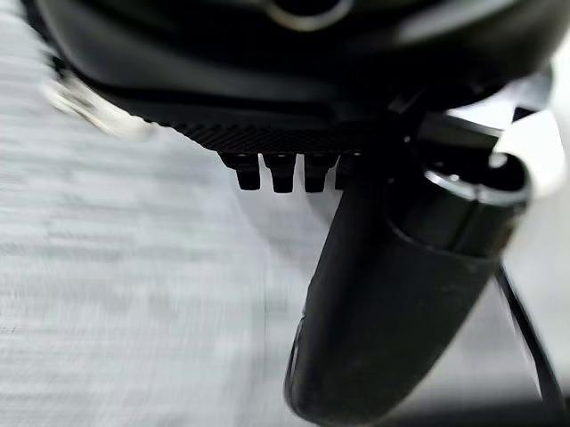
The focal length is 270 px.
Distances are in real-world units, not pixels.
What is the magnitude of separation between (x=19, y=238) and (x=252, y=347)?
56.7 cm

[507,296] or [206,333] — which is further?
[507,296]

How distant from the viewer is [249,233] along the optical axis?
74.6 cm

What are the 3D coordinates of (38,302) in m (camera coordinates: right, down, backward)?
(-0.517, 0.157, -0.533)

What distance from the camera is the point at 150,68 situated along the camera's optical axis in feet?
0.136

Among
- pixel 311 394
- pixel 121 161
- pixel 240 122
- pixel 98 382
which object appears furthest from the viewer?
pixel 121 161

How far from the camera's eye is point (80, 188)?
694mm

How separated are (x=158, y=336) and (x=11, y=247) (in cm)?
38.2

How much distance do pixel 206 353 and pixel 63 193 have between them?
0.539 meters

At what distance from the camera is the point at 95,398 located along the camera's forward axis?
0.471 meters

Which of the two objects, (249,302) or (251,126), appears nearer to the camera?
(251,126)

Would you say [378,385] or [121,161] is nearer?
[378,385]

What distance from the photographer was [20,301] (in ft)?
1.723

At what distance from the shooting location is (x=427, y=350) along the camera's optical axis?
0.210ft

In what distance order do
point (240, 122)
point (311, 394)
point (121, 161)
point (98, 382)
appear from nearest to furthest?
point (240, 122), point (311, 394), point (98, 382), point (121, 161)

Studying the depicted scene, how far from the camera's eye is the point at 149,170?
779 mm

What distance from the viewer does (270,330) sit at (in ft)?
2.006

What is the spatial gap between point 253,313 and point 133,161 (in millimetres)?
562

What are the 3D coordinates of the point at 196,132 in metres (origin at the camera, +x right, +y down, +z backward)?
(-0.025, -0.022, -0.066)

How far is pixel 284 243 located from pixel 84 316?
464mm

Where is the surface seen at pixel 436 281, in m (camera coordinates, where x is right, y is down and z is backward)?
(0.027, 0.011, -0.054)

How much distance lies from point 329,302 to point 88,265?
2.330 ft

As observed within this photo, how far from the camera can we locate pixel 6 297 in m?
0.522
